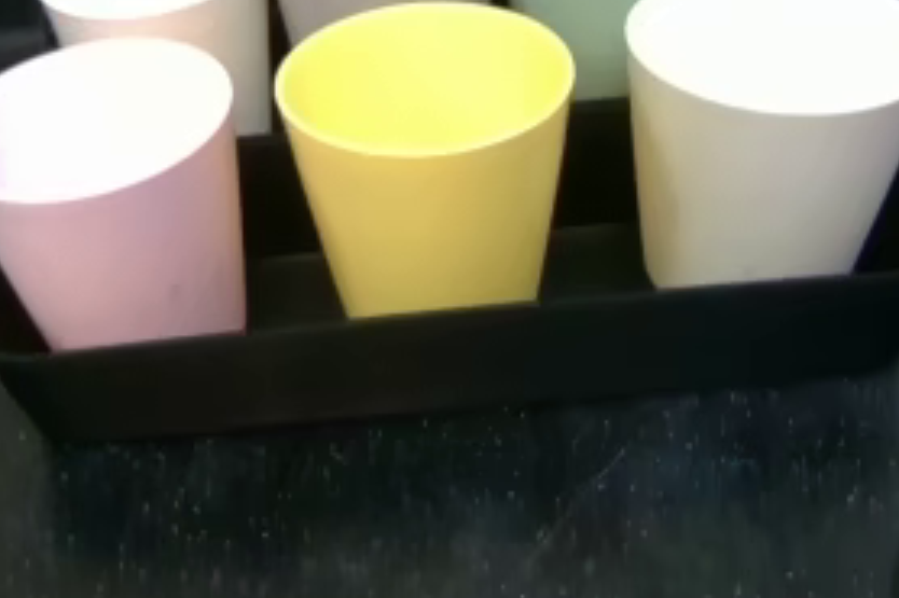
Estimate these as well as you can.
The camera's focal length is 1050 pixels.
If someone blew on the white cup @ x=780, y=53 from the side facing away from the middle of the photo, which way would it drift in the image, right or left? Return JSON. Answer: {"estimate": "left"}
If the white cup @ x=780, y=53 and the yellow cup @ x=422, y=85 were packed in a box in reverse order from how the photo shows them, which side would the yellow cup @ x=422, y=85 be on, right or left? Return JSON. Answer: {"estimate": "right"}
